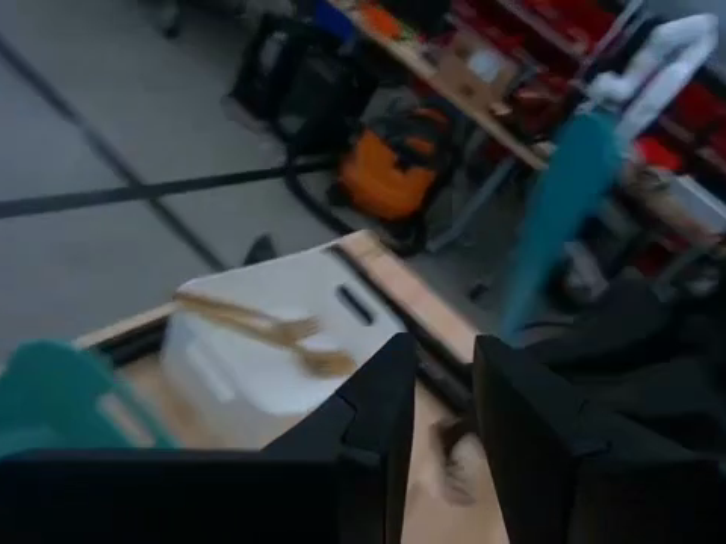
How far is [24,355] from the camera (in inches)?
12.33

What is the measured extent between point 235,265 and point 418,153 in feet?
3.668

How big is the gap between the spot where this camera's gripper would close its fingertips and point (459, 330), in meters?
0.605

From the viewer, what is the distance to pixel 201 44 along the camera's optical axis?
3388 millimetres

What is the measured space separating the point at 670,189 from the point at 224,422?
2.489m

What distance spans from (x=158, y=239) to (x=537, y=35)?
3022mm

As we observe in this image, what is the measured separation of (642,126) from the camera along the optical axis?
6.732 ft

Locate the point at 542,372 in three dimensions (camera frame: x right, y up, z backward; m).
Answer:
(0.031, -0.017, -0.081)

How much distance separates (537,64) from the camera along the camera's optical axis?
3.504 meters

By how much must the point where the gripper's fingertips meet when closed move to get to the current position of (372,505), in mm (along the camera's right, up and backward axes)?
(-19, -5, 56)

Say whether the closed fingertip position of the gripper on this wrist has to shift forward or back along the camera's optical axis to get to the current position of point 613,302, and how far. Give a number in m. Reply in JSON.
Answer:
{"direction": "forward", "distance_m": 0.081}

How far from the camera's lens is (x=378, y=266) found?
0.715 m

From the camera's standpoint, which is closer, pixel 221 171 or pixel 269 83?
pixel 221 171

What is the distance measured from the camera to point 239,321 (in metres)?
0.426

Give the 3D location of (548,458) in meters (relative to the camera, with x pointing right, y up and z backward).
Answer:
(0.025, -0.026, -0.064)

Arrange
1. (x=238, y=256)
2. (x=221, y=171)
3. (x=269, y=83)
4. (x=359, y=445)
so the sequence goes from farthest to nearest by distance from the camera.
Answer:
(x=269, y=83) → (x=221, y=171) → (x=238, y=256) → (x=359, y=445)

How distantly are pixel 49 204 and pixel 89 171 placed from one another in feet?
0.884

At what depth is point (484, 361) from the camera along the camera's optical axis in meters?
0.091

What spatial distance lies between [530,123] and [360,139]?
3.059ft

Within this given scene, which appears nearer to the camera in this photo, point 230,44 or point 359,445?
point 359,445

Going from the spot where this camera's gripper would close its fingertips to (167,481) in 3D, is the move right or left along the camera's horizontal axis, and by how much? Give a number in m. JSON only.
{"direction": "left", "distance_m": 0.034}

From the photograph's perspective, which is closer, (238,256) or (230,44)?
(238,256)

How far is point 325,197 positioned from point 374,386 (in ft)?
8.588

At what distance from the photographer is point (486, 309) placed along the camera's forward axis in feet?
8.564

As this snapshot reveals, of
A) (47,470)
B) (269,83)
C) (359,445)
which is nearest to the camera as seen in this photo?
(47,470)

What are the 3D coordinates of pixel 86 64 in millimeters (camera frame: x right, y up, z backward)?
(-1317, 998, -2471)

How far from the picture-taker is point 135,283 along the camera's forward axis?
1.610 metres
